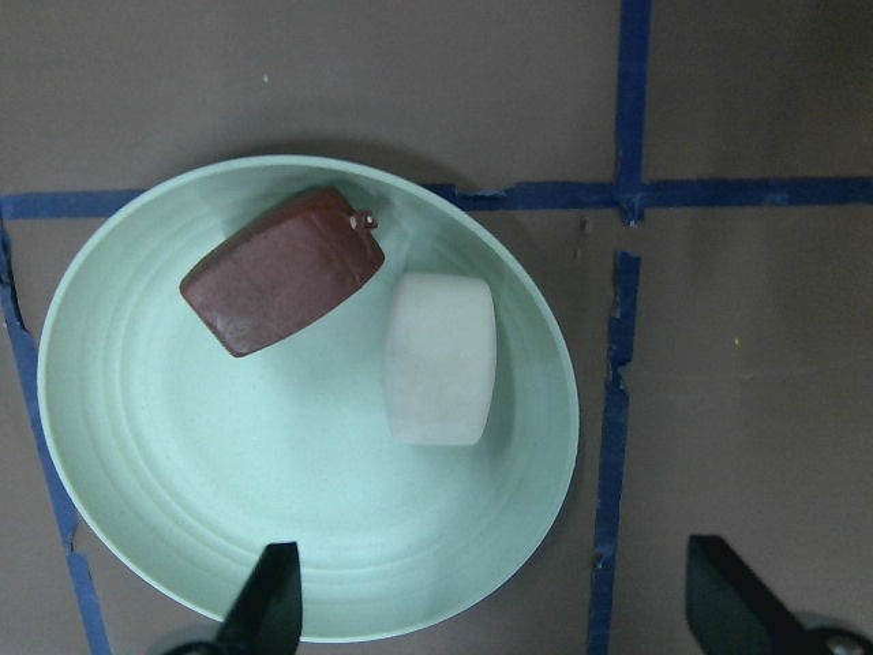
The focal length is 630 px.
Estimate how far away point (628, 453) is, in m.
0.262
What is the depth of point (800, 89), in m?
0.214
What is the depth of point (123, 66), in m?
0.220
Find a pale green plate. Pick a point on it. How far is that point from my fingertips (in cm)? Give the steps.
Where the fingertips would meet: at (489, 556), depth ~ 16.0 cm
Pale green plate: at (198, 456), depth ~ 26.4 cm
Ahead = object depth - fingertip depth = 26.4 - 16.0 = 10.4 cm
Right of the fingertips ~ -11.3 cm
Down from the fingertips ~ -0.5 cm
Total distance = sqrt(ahead**2 + right**2 + down**2) = sqrt(10.4**2 + (-11.3)**2 + (-0.5)**2) = 15.4 cm
